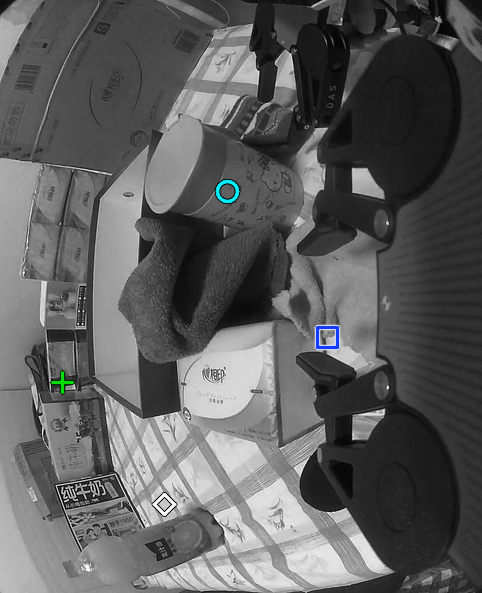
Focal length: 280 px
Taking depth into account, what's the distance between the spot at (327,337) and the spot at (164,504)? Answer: Approximately 0.539 metres.
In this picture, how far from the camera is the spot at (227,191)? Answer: Approximately 0.214 metres.
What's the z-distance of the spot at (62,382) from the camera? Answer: Approximately 0.657 metres.
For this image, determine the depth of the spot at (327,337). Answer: Approximately 0.247 metres.
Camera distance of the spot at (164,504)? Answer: Approximately 0.487 metres.
